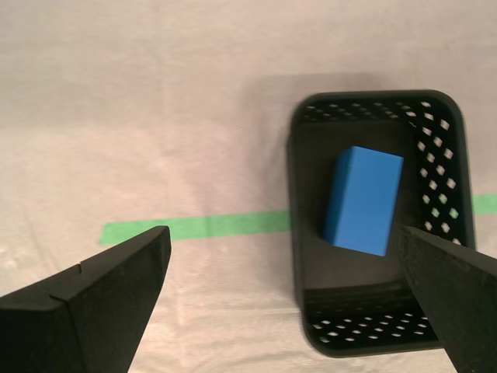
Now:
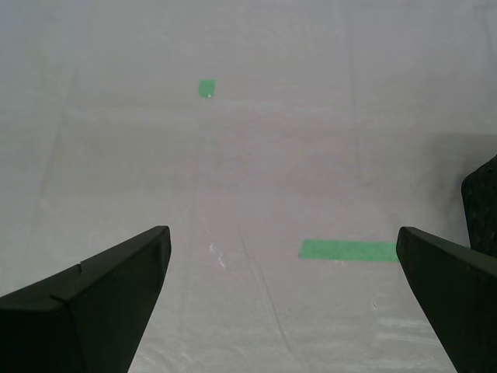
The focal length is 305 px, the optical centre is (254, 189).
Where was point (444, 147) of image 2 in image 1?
[268, 94]
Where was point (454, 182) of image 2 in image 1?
[276, 137]
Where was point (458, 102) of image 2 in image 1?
[290, 33]
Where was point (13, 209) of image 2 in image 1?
out of view
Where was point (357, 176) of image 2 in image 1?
[163, 142]
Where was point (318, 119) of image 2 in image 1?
[115, 70]
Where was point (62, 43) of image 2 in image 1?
out of view
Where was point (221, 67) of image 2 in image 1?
out of view
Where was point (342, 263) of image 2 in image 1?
hidden
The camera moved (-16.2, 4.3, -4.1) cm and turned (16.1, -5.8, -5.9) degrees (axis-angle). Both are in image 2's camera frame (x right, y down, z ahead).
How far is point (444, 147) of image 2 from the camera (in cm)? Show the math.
In image 1: (268, 94)
Lens distortion: small
With the camera's turn undone = (268, 94) rotated by (-16.1, 5.8, 5.9) degrees = (303, 185)
Shift in x = 303 - 444 = -141 px
Pixels from centre = 303 - 254 = 49 px
Depth = (focal length · move right - pixels from centre · move ahead) / shift = (305 · (-16.2) - 49 · (-4.1)) / (-141) = (-4941 - (-200.9)) / (-141) = -4740.1 / (-141) = 33.6 cm
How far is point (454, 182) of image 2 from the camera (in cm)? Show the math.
In image 1: (276, 137)
Lens distortion: small
With the camera's turn undone = (276, 137) rotated by (-16.1, 5.8, 5.9) degrees = (308, 227)
Shift in x = 308 - 454 = -146 px
Pixels from centre = 308 - 254 = 54 px
Depth = (focal length · move right - pixels from centre · move ahead) / shift = (305 · (-16.2) - 54 · (-4.1)) / (-146) = (-4941 - (-221.4)) / (-146) = -4719.6 / (-146) = 32.3 cm
